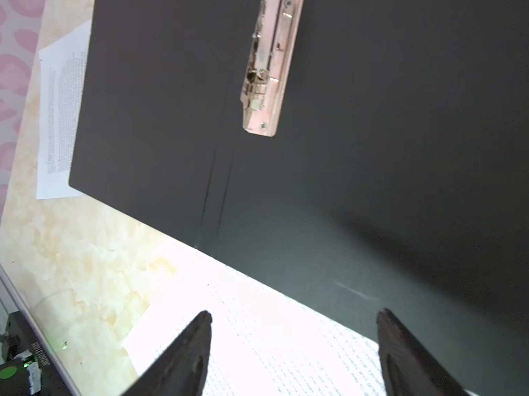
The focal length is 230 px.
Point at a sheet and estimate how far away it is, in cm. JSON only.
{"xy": [64, 55], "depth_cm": 31.9}
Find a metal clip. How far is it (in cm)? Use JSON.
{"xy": [277, 25], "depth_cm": 15.7}
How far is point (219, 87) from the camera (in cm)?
20.0
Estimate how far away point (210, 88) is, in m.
0.204
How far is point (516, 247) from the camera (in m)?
0.116
